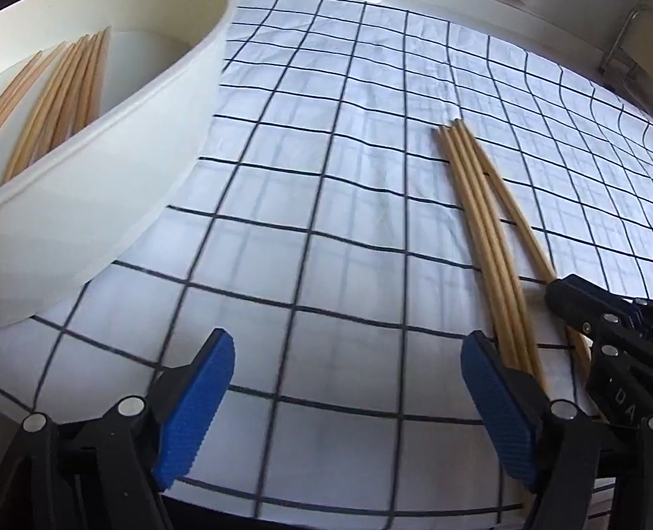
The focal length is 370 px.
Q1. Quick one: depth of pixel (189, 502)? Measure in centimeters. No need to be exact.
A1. Estimated at 10 centimeters.

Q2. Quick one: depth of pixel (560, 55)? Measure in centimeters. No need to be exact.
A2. Estimated at 44 centimeters.

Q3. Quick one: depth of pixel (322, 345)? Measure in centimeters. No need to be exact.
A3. Estimated at 15 centimeters.

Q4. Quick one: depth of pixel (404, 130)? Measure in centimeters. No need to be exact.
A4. Estimated at 24 centimeters.

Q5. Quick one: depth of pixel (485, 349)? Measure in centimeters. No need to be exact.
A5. Estimated at 10 centimeters.

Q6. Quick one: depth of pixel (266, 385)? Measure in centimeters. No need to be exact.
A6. Estimated at 14 centimeters.

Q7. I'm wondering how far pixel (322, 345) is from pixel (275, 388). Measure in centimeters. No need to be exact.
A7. Around 3 centimeters.

